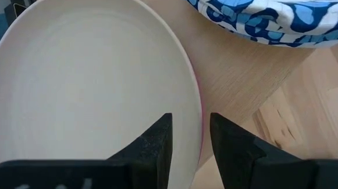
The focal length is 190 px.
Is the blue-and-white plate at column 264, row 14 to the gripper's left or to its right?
Right.
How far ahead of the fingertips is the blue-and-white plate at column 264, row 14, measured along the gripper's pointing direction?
0.7 centimetres.
